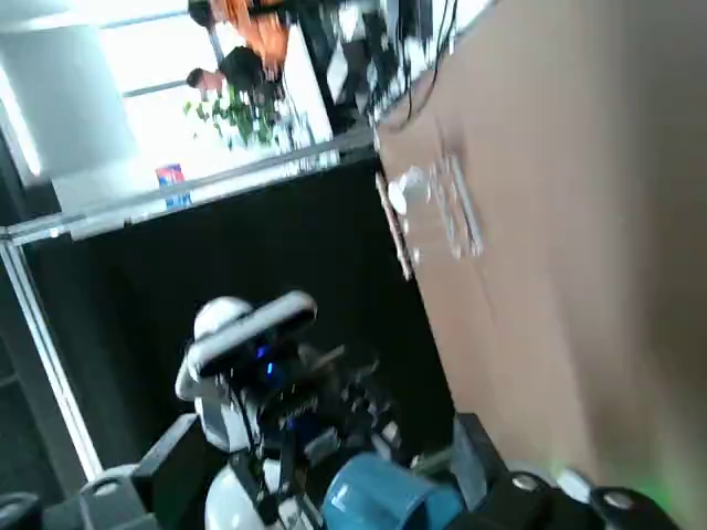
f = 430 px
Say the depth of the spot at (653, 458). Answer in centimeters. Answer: 68.6 cm
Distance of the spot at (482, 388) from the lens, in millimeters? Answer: 1264 mm
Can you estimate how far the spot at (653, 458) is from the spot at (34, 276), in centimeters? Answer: 159.2 cm
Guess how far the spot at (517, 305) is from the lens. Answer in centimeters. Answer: 92.8 cm
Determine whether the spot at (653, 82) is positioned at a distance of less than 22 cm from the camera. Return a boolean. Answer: false
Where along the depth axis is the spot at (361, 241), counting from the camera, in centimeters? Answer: 147.7 cm
